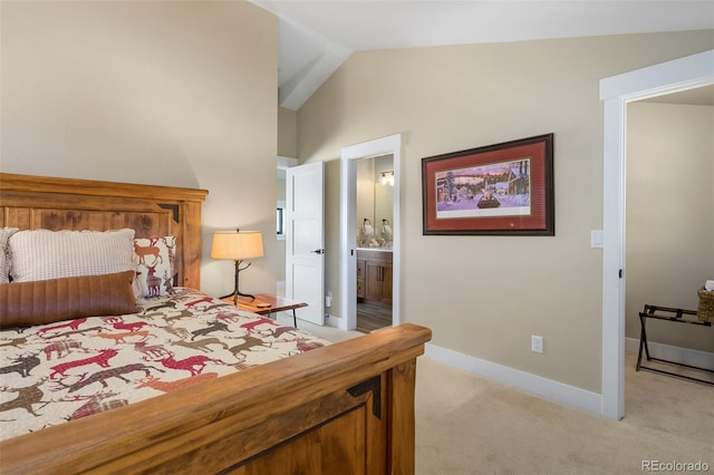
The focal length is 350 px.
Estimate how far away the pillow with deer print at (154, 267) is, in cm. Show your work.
Edge pixels: (154, 237), (154, 297)
Real size ≈ 36.8 cm
Apparent size = 297 - 237 = 60 px
Distance = focal length * real size / apparent size = 350 * 36.8 / 60 = 214.7 cm
